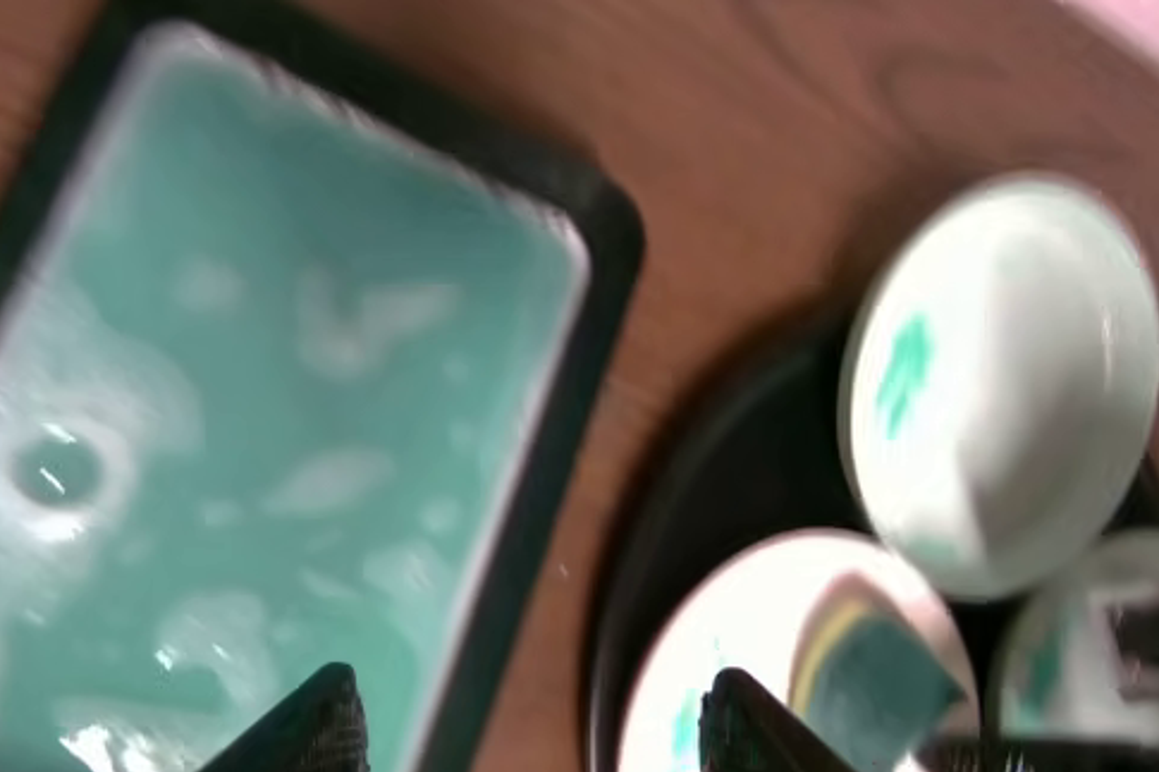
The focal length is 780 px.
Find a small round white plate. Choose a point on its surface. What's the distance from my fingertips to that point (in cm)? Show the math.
Where the fingertips would meet: at (526, 706), depth: about 9.5 cm
Small round white plate: at (1002, 347), depth: about 36.1 cm
Ahead = object depth - fingertip depth = 36.1 - 9.5 = 26.6 cm
Right of the fingertips: about 22.0 cm
Down from the fingertips: about -7.3 cm
Total distance = sqrt(ahead^2 + right^2 + down^2) = sqrt(26.6^2 + 22.0^2 + (-7.3)^2) = 35.3 cm
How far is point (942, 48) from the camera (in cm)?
39.7
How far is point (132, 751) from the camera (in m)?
0.245
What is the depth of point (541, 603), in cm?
30.0
